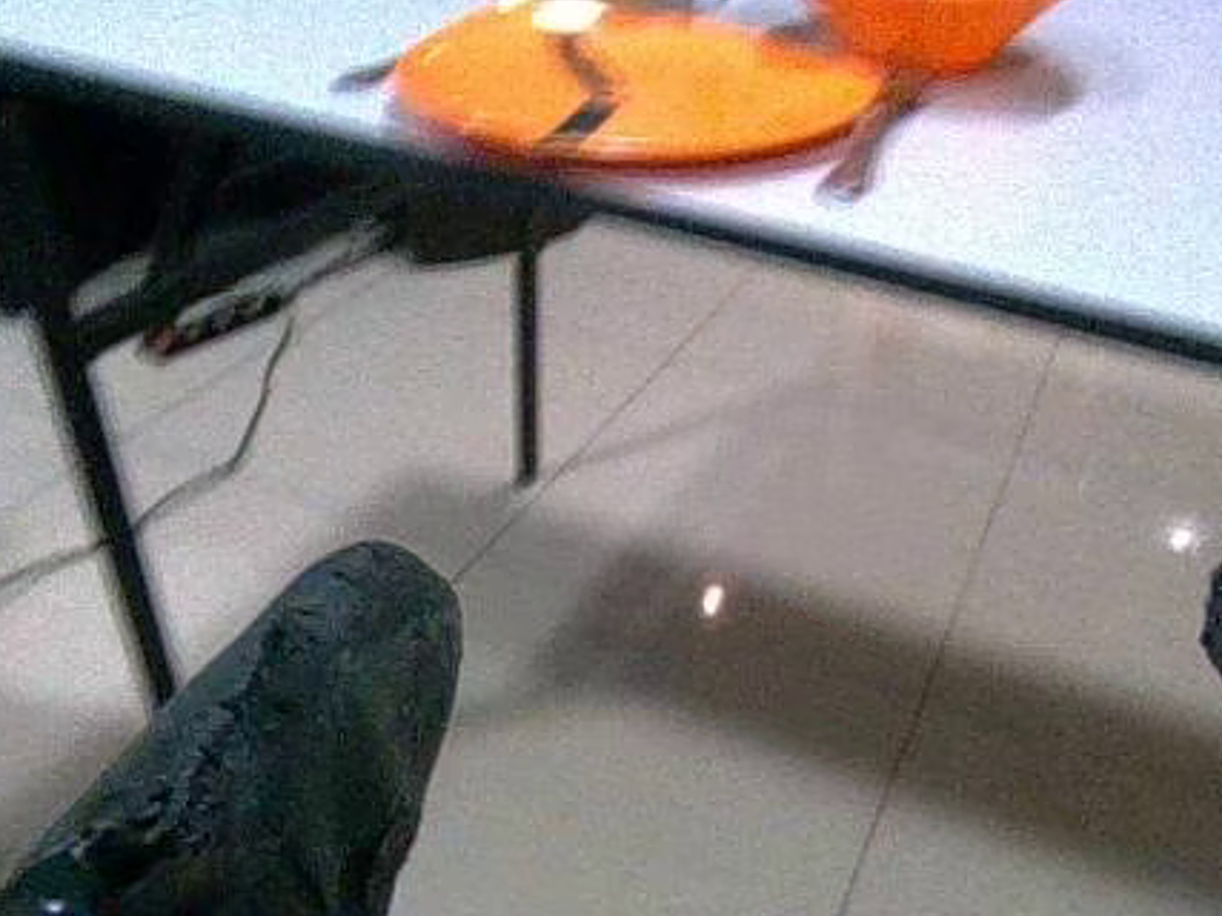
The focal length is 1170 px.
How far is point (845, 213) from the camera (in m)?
0.47
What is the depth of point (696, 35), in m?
0.62
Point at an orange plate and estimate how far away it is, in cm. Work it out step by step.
Location: (714, 90)
Edge pixels: (396, 77), (871, 97)
Apparent size = sqrt((871 - 396)**2 + (97 - 77)**2) = 475 px
True size ~ 22.1 cm
Depth = focal length * true size / apparent size = 1170 * 22.1 / 475 = 54.4 cm
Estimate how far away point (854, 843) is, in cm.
101.5
